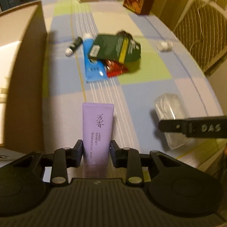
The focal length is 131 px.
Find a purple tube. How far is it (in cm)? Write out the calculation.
Location: (97, 129)
Edge pixels: (82, 139), (110, 141)
Apparent size = sqrt((110 - 82)^2 + (141 - 139)^2) = 28 px
Real size: about 3.0 cm
Depth = focal length * real size / apparent size = 131 * 3.0 / 28 = 14.0 cm
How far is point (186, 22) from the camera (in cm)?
54.3
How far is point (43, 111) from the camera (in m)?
0.205
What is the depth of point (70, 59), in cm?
24.8
